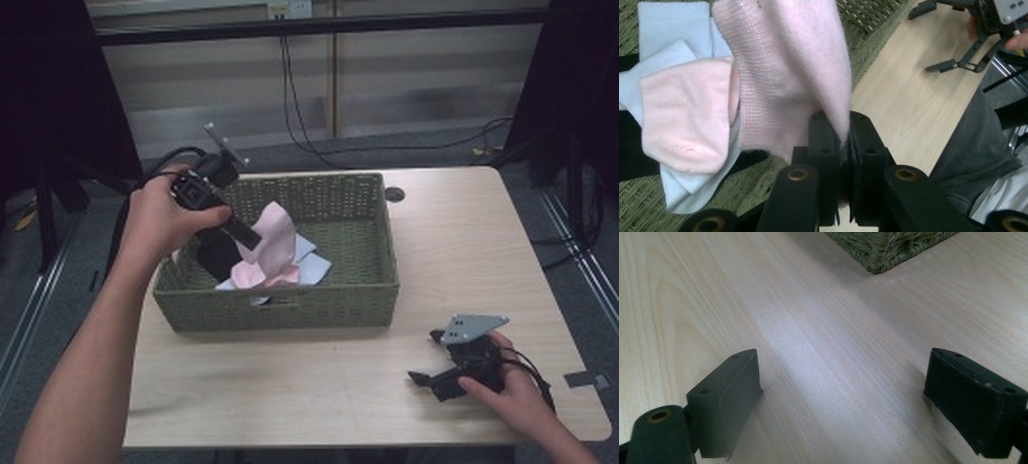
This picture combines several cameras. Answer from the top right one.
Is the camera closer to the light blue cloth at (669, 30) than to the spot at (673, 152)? no
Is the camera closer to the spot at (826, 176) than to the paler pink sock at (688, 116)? yes
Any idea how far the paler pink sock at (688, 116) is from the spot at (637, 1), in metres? about 0.144 metres
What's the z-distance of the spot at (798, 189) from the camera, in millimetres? about 65 millimetres
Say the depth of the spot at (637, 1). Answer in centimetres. about 26.8 centimetres
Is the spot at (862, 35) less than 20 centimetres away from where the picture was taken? no
